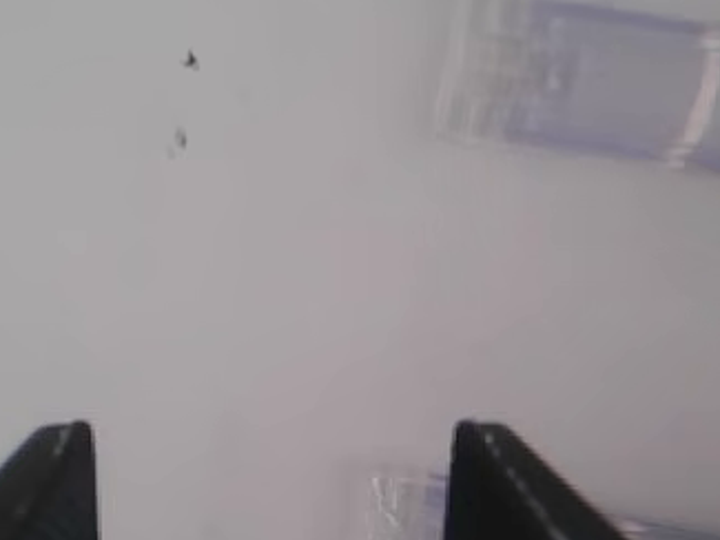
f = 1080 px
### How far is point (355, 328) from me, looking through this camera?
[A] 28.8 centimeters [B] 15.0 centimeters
A

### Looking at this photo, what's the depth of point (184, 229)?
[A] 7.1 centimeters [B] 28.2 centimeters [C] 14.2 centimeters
B

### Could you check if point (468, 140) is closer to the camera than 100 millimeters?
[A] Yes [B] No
B

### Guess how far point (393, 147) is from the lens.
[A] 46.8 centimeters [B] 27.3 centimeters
B

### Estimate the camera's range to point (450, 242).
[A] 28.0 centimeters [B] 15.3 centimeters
A

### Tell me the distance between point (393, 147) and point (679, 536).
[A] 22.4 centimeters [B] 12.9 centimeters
B

